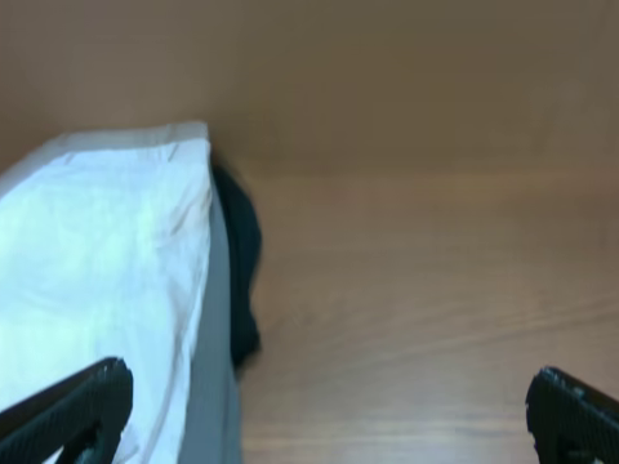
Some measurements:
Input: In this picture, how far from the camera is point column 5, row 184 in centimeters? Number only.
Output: 50.0
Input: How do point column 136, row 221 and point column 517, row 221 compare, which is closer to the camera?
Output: point column 136, row 221
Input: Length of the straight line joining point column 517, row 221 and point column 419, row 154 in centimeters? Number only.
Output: 16.8
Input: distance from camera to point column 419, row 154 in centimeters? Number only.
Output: 61.2
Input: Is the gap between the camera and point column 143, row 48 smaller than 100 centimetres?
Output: Yes
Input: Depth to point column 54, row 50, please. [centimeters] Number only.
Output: 49.0
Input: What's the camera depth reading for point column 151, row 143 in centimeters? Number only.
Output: 56.3
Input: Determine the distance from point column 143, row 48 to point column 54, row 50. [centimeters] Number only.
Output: 10.0
